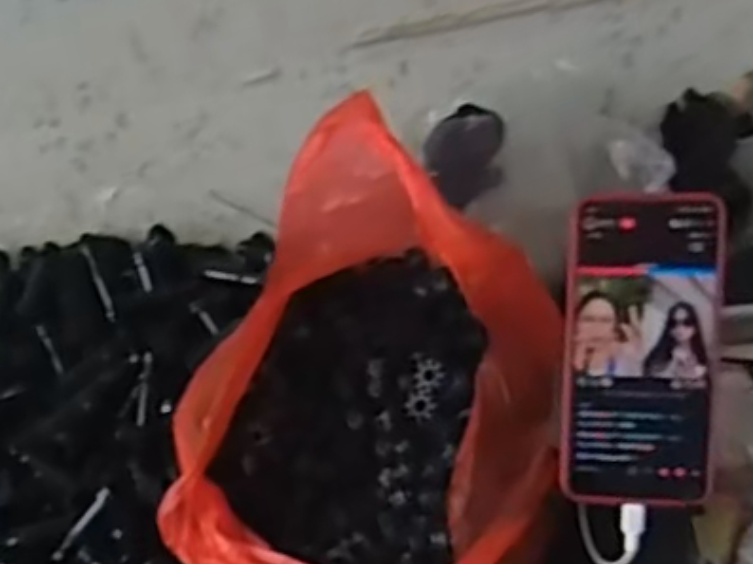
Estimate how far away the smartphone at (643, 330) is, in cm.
56.8
